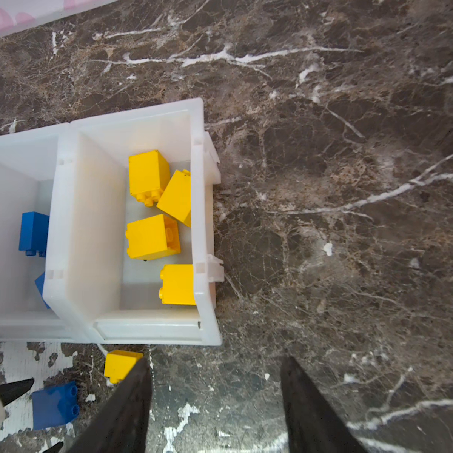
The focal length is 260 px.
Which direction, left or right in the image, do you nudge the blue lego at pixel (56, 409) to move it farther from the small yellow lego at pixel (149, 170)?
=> left
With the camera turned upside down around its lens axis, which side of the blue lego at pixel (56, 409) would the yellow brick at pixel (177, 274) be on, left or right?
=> left
